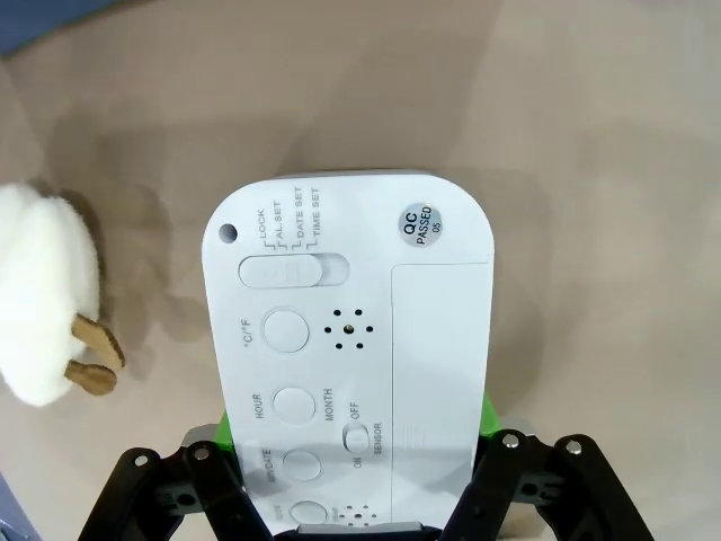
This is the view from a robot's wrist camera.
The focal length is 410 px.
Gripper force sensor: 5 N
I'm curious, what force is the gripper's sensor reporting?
5 N
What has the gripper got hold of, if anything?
A white electronic device, probably a digital clock
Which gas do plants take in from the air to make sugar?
Carbon dioxide
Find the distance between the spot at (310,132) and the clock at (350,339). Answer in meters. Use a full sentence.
Going straight from the spot at (310,132) to the clock at (350,339) covers 0.073 metres.
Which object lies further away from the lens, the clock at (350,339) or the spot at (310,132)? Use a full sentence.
Of the clock at (350,339) and the spot at (310,132), the more distant from the viewpoint is the spot at (310,132).
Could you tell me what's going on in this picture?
A black gripper with green showing at its fingers holds a white electronic device, back side showing, above a beige surface with a fluffy white object on the left.
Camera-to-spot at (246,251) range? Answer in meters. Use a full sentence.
The z-distance from the camera to the spot at (246,251) is 0.092 metres.
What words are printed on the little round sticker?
QC PASSED, with 05
